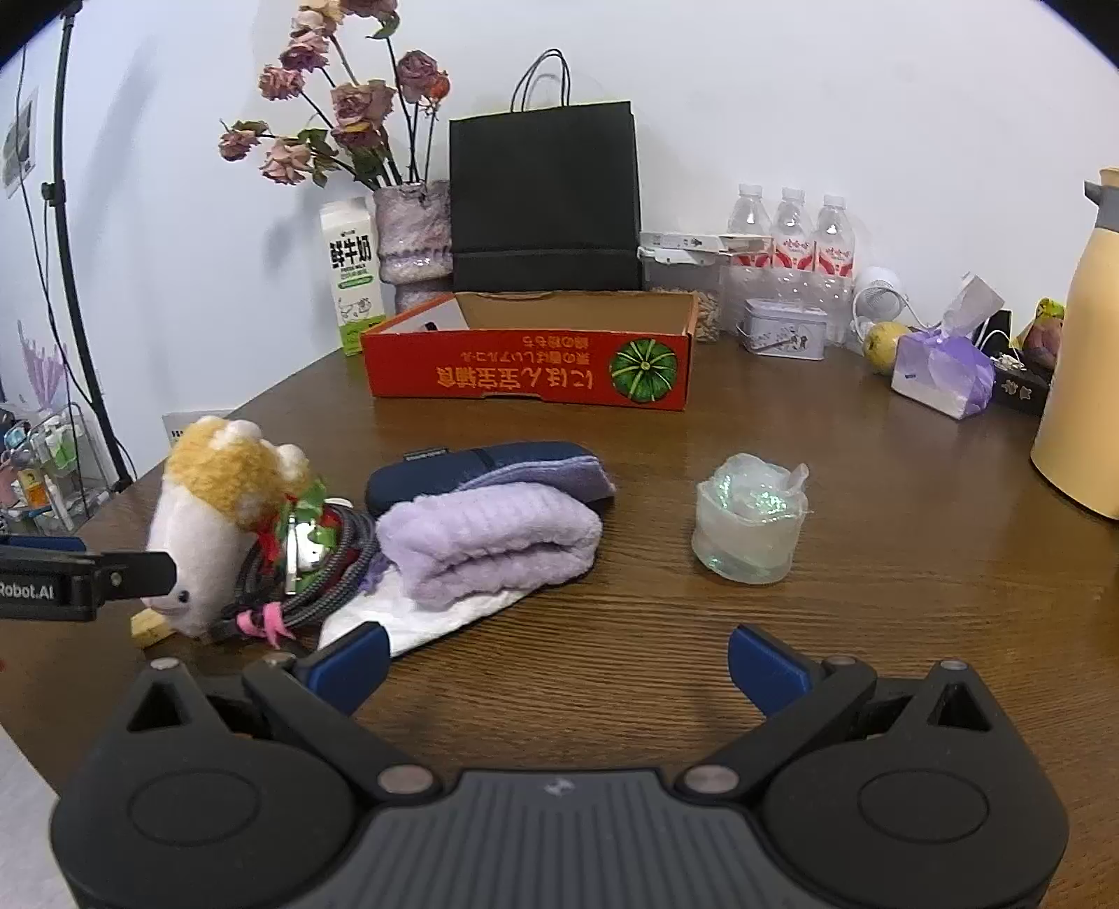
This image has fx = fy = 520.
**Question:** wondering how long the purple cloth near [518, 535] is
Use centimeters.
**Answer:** 9.9

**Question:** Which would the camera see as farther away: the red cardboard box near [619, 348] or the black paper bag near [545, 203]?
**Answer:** black paper bag

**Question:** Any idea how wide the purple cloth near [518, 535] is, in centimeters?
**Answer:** 4.8

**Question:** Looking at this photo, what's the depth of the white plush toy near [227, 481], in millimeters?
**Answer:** 224

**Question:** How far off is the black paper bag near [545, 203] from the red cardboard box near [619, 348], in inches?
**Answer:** 12.1

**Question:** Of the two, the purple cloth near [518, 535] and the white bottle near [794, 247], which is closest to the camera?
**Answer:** purple cloth

